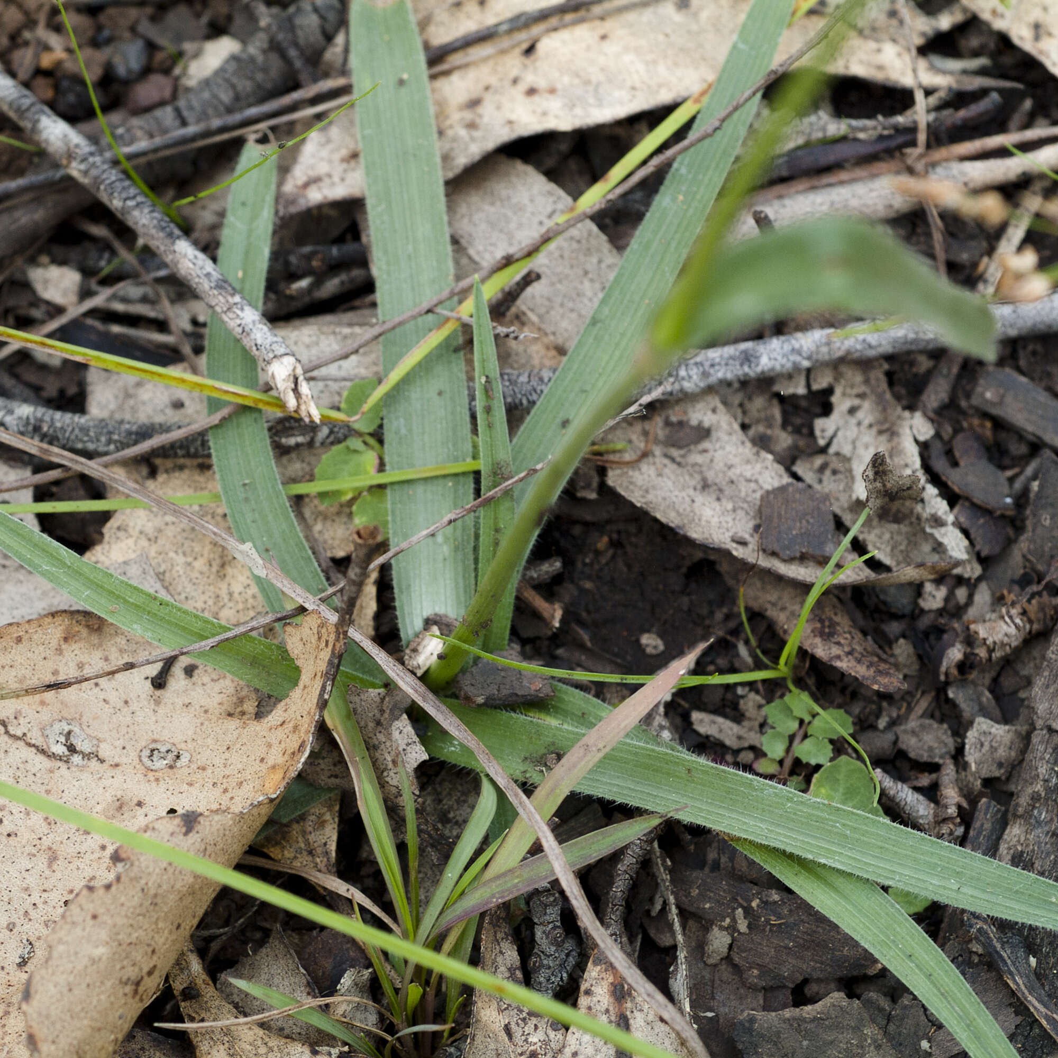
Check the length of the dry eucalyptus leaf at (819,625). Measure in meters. That's around 0.037m.
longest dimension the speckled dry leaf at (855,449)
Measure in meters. It's 0.044m long.
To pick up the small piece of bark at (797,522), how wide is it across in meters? I'd estimate 0.013m.
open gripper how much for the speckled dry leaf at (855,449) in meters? I'd put it at 0.021m.
